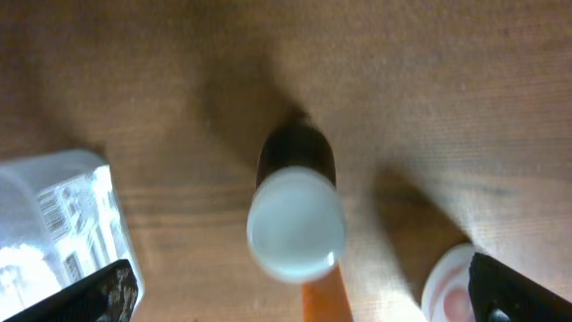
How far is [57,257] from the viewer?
143 millimetres

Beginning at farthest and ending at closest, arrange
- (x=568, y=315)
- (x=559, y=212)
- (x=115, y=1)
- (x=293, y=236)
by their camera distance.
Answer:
(x=559, y=212) → (x=115, y=1) → (x=293, y=236) → (x=568, y=315)

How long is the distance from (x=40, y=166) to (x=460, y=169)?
9.33 inches

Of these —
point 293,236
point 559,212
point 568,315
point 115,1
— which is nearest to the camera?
point 568,315

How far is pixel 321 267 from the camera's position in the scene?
0.091m

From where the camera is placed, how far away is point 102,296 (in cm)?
7.7

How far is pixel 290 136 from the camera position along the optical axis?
0.193 metres

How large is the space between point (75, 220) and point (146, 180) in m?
0.054

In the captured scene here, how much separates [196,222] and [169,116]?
0.231ft

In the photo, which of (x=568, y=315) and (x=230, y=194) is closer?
(x=568, y=315)

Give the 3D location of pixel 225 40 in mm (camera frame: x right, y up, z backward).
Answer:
(-35, 71, -188)

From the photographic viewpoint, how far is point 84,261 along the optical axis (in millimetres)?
159

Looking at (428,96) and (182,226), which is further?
(182,226)

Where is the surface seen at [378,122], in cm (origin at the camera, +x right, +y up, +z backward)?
(5.7, 2.4, -19.6)

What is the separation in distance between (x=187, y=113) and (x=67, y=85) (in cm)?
7.5

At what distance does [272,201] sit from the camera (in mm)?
92

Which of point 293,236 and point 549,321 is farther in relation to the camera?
point 293,236

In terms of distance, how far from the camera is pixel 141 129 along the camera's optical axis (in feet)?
0.656

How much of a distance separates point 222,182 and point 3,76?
148 millimetres

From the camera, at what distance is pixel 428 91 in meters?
0.192

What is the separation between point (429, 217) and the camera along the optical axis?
0.208 meters

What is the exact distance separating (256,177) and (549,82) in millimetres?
187

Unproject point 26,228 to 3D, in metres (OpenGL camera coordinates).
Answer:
(-0.105, -0.027, -0.129)
